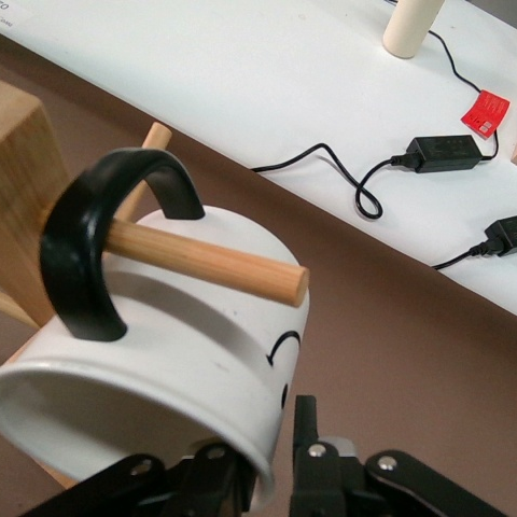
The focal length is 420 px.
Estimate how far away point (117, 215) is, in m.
0.187
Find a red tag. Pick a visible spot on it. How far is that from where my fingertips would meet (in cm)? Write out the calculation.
Where the fingertips would meet: pixel (279, 420), depth ≈ 16.4 cm
Red tag: pixel (486, 115), depth ≈ 71.8 cm
Forward = object depth - fingertip depth = 71.8 - 16.4 = 55.4 cm
Right of the fingertips ≈ 32.2 cm
Down from the fingertips ≈ -31.7 cm
Straight-line distance = sqrt(forward^2 + right^2 + down^2) = sqrt(55.4^2 + 32.2^2 + (-31.7)^2) = 71.5 cm
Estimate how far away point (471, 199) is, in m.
0.620
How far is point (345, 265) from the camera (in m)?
0.498
